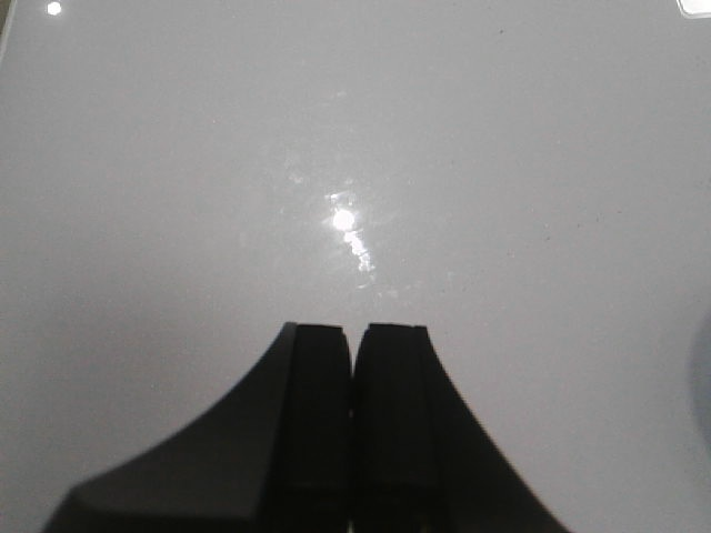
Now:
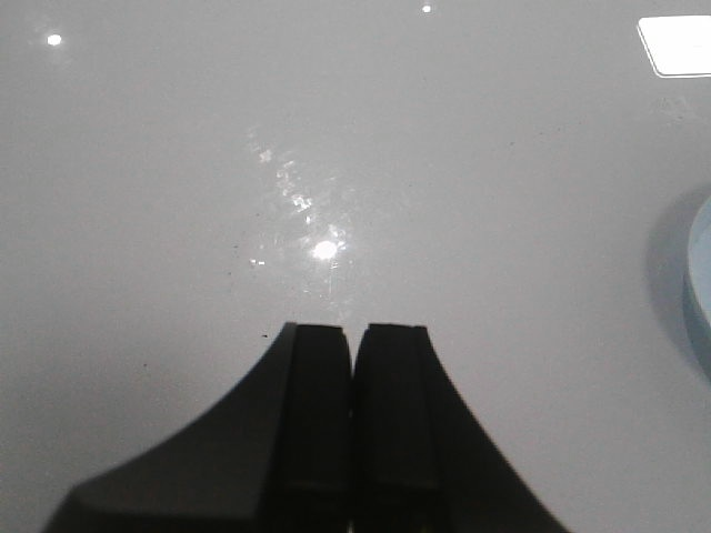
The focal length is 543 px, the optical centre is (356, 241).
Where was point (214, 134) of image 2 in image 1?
[238, 239]
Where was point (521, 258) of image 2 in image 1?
[561, 377]
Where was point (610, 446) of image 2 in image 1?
out of view
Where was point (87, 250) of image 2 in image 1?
[121, 381]
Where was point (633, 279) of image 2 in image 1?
[678, 400]
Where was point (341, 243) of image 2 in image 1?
hidden
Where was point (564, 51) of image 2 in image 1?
[599, 121]
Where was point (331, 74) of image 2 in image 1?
[353, 160]
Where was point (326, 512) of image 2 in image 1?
on the gripper
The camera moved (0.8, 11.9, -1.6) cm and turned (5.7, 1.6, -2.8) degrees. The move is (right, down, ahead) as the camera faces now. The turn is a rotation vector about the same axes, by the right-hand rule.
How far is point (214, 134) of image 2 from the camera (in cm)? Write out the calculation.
Same point in image 1: (238, 239)
Lens distortion: small
Corrected for the turn = (238, 239) rotated by (-5.7, -1.6, 2.8) degrees = (220, 287)
Disparity in y = 287 - 134 = 153 px
Pixels from centre = 287 - 241 = 46 px
Depth = (focal length × move down - pixels from centre × move ahead) / disparity = (543 × 11.9 - 46 × (-1.6)) / 153 = (6461.7 - (-73.6)) / 153 = 6535.3 / 153 = 42.7 cm
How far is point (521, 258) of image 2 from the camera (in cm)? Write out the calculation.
Same point in image 1: (561, 377)
Lens distortion: small
Corrected for the turn = (561, 377) rotated by (-5.7, -1.6, 2.8) degrees = (542, 444)
Disparity in y = 444 - 258 = 186 px
Pixels from centre = 444 - 241 = 203 px
Depth = (focal length × move down - pixels from centre × move ahead) / disparity = (543 × 11.9 - 203 × (-1.6)) / 186 = (6461.7 - (-324.8)) / 186 = 6786.5 / 186 = 36.5 cm
